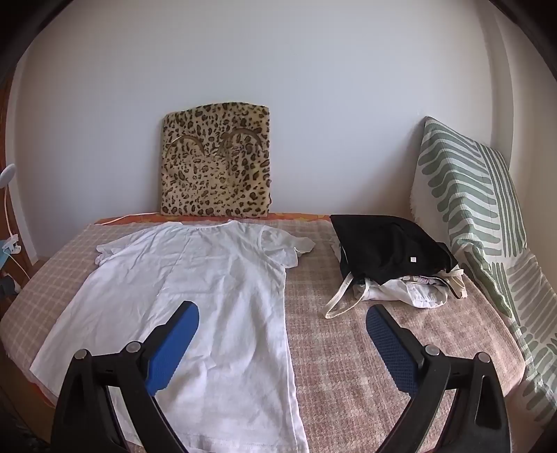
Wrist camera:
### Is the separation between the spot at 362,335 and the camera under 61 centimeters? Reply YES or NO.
YES

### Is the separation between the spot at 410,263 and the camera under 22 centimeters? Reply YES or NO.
NO

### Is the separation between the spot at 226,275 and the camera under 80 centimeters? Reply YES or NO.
YES

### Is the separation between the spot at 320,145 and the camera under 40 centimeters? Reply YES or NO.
NO

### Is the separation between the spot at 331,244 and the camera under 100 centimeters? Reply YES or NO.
YES

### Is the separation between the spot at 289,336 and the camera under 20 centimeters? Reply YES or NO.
NO

